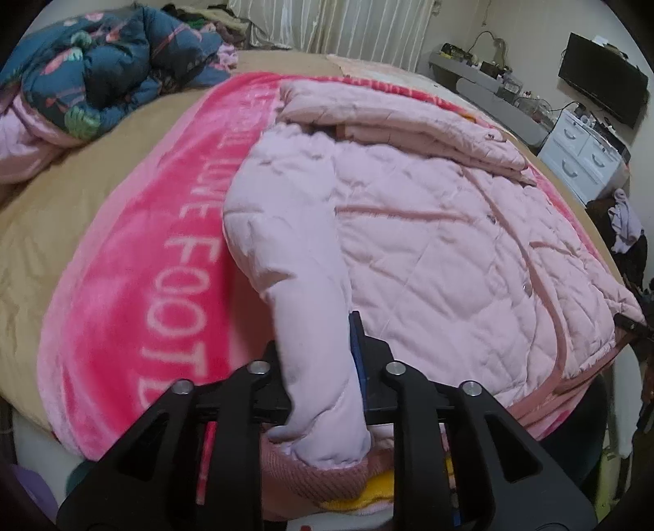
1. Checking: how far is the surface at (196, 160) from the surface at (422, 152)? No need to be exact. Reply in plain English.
About 321 mm.
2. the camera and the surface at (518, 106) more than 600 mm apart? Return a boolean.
true
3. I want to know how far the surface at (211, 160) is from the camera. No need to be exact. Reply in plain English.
Somewhere near 288 mm.
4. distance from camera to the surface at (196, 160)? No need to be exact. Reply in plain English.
Around 284 mm.
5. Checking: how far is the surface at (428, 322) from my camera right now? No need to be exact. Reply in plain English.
That's 144 mm.
